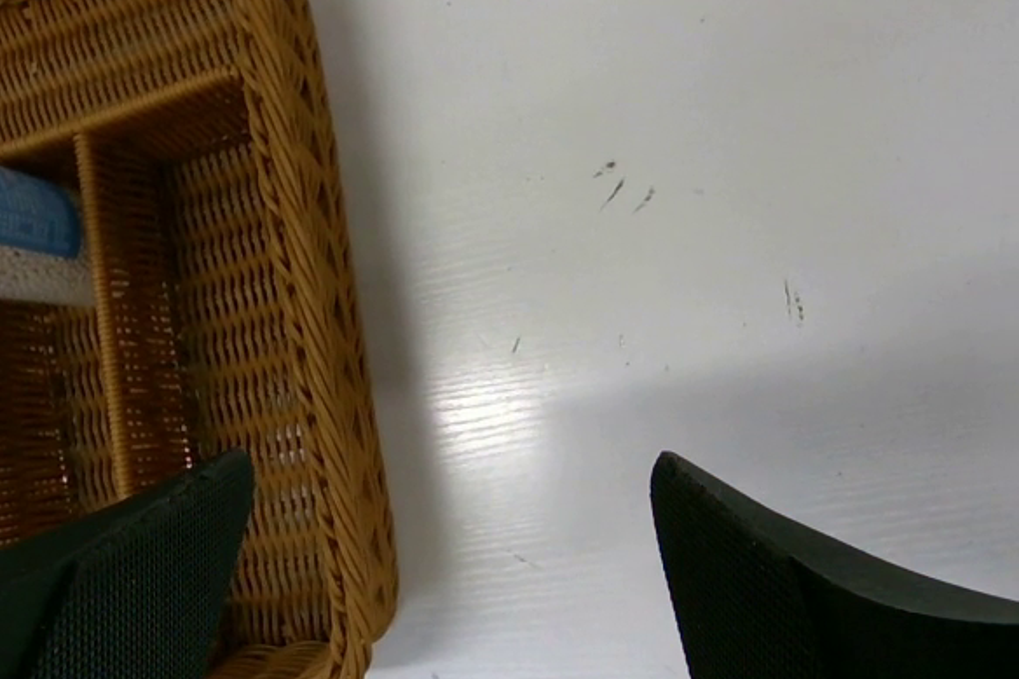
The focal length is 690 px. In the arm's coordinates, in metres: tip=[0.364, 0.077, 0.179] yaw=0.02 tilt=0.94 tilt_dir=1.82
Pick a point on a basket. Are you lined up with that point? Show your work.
Basket: at (313, 313)
Spot straight below the gripper: (573, 432)
Gap right in the image ~ -0.091 m
Gap up in the image ~ 0.047 m
Image right, in the arm's axes = (cos(yaw), sin(yaw)) = (cos(0.02), sin(0.02)) = (1.000, 0.020)
Image up, in the arm's axes = (-sin(yaw), cos(yaw)) = (-0.020, 1.000)
Move = gap right * image right + gap up * image up = -0.091 * (1.000, 0.020) + 0.047 * (-0.020, 1.000) = (-0.092, 0.045) m
Goal = tip + move = (0.364, 0.077) + (-0.092, 0.045) = (0.272, 0.122) m
Distance to move = sqrt((-0.092)**2 + 0.045**2) = 0.102 m
Lined up (within 0.02 m)? 0.102 >= 0.02, so no
